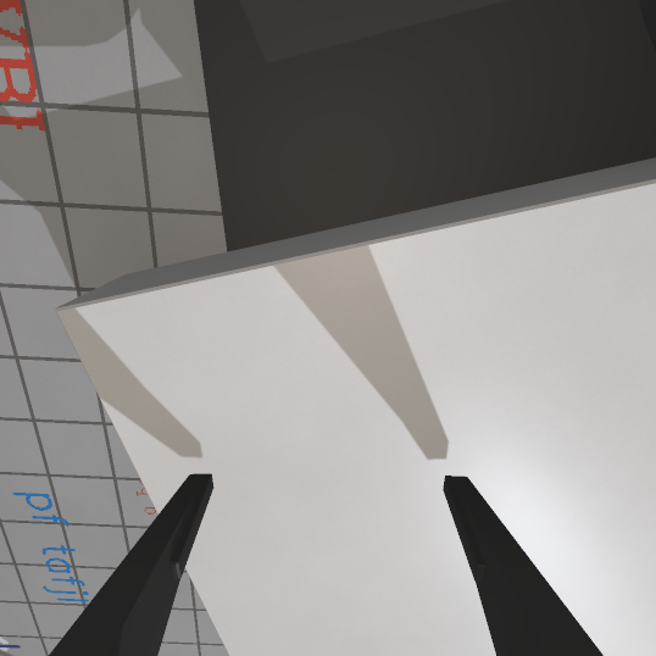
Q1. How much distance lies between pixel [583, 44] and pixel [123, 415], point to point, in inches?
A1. ~6.7in.

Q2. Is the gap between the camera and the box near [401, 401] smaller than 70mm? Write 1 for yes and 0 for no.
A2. 0

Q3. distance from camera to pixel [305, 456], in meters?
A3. ~0.115m.

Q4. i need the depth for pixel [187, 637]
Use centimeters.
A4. ~21.2cm.

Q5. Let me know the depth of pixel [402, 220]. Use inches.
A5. ~4.4in.

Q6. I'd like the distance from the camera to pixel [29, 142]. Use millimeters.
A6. ~121mm.

